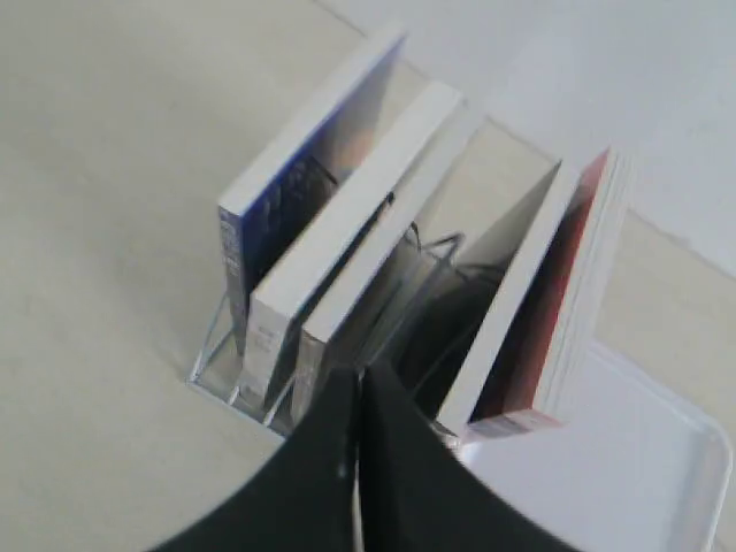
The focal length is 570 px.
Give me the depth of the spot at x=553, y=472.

41.5 cm

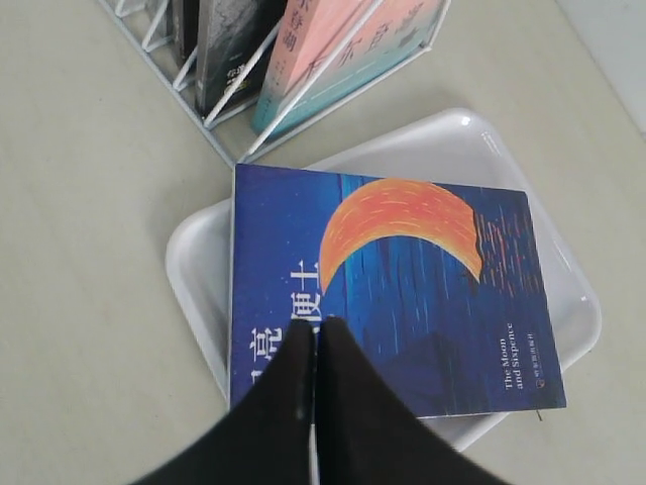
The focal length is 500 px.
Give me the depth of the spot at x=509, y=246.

33.9 cm

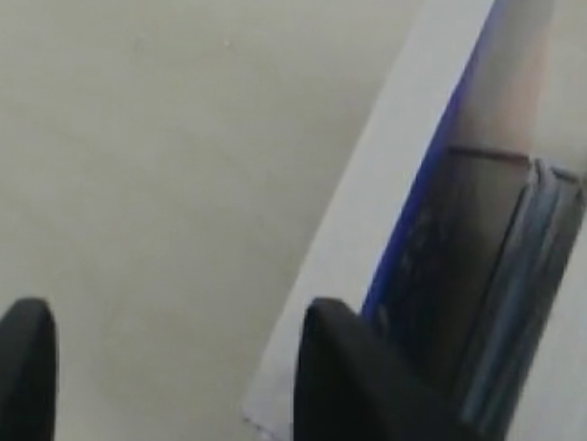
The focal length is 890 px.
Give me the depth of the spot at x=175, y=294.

36.3 cm

